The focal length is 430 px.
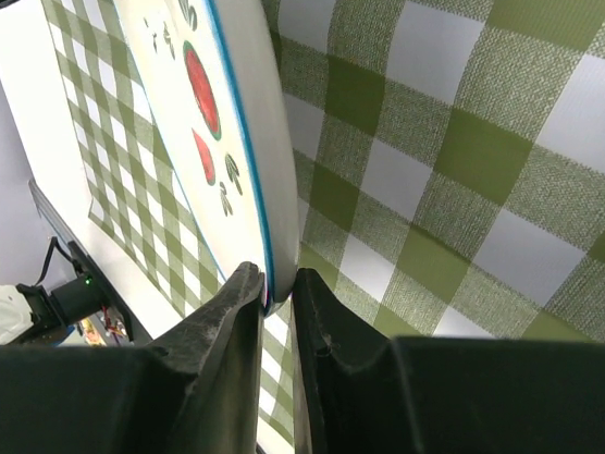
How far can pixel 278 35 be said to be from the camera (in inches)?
6.59

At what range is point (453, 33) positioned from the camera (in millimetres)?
120

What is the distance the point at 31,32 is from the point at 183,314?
1.047 ft

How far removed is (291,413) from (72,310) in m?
0.450

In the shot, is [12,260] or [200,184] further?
[12,260]

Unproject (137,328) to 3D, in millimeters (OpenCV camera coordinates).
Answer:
(-233, 143, 595)

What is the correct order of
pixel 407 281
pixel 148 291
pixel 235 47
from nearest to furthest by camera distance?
pixel 235 47
pixel 407 281
pixel 148 291

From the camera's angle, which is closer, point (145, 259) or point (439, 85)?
point (439, 85)

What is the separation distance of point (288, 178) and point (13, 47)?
21.42 inches

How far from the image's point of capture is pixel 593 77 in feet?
0.332

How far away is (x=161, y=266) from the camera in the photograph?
0.400m

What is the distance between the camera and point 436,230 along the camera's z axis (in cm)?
15.3

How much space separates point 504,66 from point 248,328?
3.71 inches

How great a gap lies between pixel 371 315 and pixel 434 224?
0.065 m

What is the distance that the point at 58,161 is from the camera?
0.545 meters

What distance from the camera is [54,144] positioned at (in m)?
0.517

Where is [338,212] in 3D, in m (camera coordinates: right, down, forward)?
(0.016, -0.006, 0.187)

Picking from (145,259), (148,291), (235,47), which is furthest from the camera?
(148,291)

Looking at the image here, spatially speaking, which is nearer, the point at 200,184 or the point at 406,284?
the point at 406,284

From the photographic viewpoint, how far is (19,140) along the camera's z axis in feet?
2.387

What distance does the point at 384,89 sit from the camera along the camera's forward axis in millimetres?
144

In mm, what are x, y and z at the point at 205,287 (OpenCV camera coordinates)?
(-78, 49, 340)

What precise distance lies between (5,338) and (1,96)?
395mm
